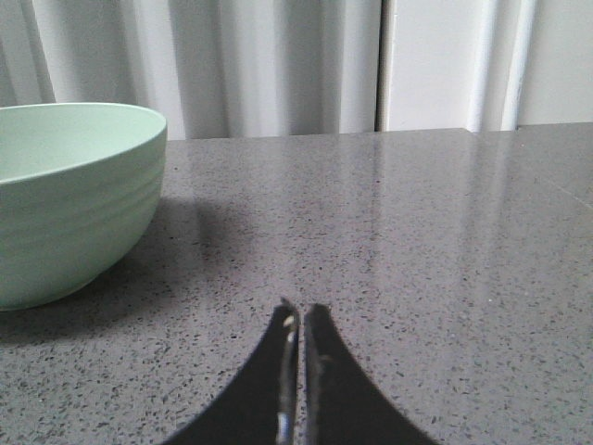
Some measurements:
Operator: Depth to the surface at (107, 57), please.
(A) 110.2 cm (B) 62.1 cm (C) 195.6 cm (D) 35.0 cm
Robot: B
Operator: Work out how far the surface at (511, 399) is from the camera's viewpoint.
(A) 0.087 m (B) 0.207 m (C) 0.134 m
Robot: B
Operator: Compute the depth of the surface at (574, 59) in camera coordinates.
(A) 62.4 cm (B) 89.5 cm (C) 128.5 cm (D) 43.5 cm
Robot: A
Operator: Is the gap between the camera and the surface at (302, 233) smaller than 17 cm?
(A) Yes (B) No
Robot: B
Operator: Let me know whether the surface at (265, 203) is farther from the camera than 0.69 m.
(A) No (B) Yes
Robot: A
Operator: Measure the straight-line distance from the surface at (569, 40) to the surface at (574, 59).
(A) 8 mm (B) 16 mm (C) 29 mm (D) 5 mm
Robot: C
